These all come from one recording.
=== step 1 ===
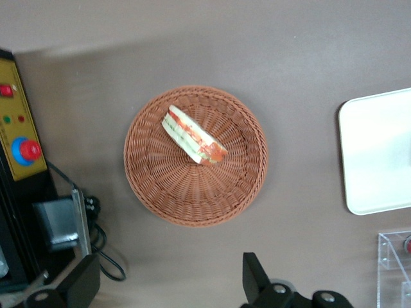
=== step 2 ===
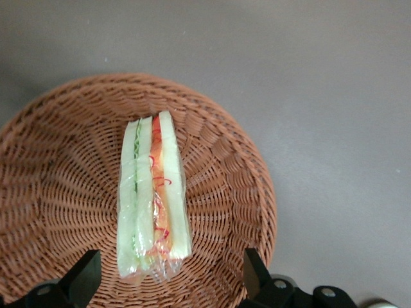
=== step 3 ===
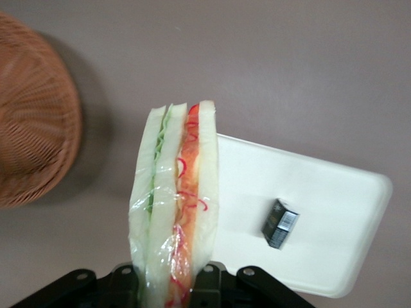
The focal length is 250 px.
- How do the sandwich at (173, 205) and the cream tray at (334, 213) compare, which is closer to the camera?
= sandwich
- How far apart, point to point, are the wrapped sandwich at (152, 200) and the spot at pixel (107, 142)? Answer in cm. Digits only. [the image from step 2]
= 9.5
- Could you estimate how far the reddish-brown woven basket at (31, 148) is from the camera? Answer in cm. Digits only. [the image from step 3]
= 40.9
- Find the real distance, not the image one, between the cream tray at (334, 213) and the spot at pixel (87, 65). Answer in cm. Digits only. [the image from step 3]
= 51.0
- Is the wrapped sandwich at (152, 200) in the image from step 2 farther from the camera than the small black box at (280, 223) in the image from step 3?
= no
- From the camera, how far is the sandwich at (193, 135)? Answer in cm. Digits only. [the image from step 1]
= 47.5
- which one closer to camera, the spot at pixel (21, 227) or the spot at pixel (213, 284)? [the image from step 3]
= spot at pixel (213, 284)
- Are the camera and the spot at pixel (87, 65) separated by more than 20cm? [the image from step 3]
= yes
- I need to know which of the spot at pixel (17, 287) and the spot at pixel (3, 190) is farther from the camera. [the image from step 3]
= spot at pixel (17, 287)
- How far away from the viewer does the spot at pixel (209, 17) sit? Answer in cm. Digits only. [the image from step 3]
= 39.9
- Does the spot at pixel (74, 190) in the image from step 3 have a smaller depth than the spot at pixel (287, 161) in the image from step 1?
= yes
